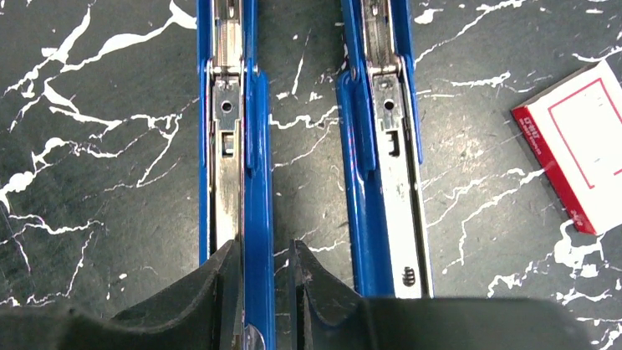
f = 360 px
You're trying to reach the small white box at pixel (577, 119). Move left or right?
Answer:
Hmm, right.
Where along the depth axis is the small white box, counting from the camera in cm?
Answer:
It's about 16.0 cm away.
